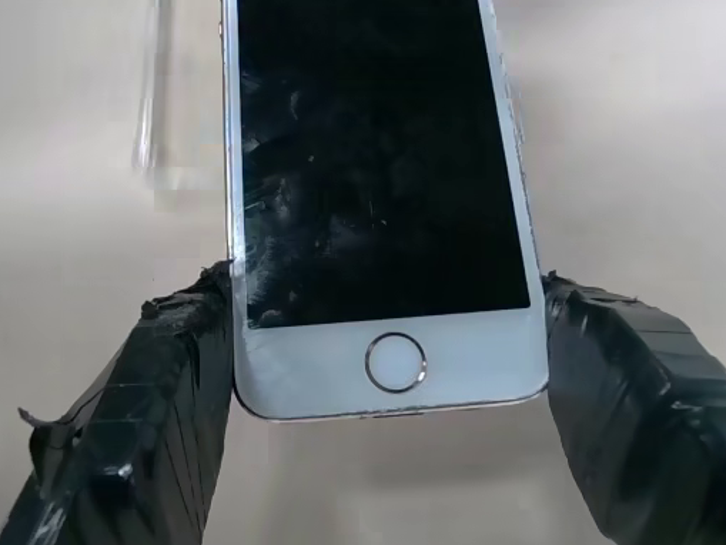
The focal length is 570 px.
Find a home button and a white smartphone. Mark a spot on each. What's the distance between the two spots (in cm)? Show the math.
Home button: pixel (395, 357), depth ≈ 9.3 cm
White smartphone: pixel (388, 294), depth ≈ 9.6 cm
Offset in the image plane ≈ 1.0 cm
Depth offset = 9.6 - 9.3 = 0.3 cm
Straight-line distance = √(offset in the image plane² + depth offset²) = √(1.0² + 0.3²) = 1.0 cm
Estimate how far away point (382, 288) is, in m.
0.096
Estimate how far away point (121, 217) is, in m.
0.153
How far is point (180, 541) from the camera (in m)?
0.067
